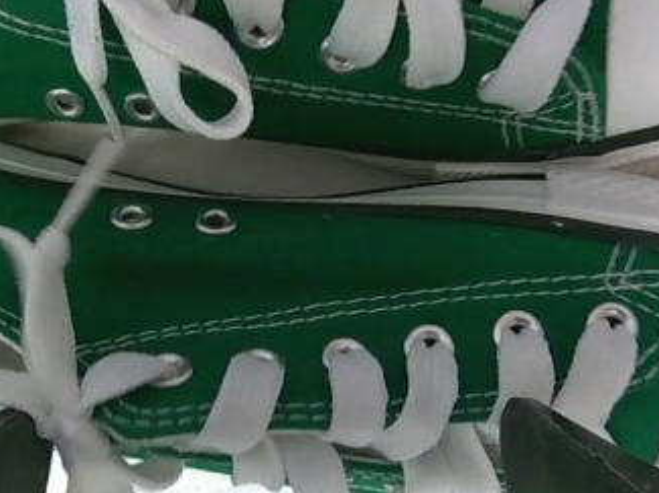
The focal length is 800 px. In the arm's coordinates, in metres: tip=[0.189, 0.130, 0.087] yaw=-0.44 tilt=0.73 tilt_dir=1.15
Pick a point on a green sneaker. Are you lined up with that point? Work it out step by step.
Green sneaker: pixel (331, 347)
Where the gripper would land if it went straight down: (272, 421)
Gap right in the picture ≈ 0.011 m
Gap up in the picture ≈ 0.013 m
Picture right, in the arm's axes = (cos(yaw), sin(yaw)) = (cos(-0.44), sin(-0.44)) = (0.905, -0.426)
Picture up, in the arm's axes = (-sin(yaw), cos(yaw)) = (0.426, 0.905)
Move = gap right · picture right + gap up · picture up = 0.011 · (0.905, -0.426) + 0.013 · (0.426, 0.905) = (0.015, 0.007) m
Goal = tip + move = (0.189, 0.130) + (0.015, 0.007) = (0.204, 0.137) m
Length of the move = √(0.015² + 0.007²) = 0.017 m
Lined up (within 0.02 m)? 0.017 < 0.02, so yes
